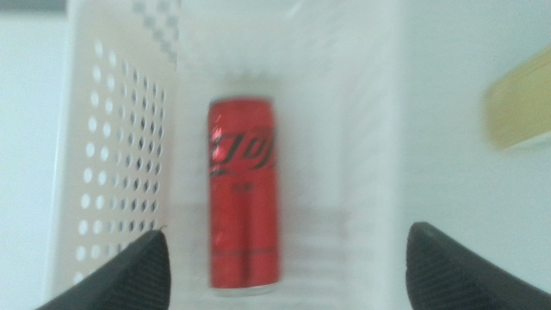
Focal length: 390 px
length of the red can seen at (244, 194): 0.130 meters
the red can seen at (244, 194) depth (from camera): 0.265 meters
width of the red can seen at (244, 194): 0.047 meters
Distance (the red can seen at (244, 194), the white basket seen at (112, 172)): 0.084 meters
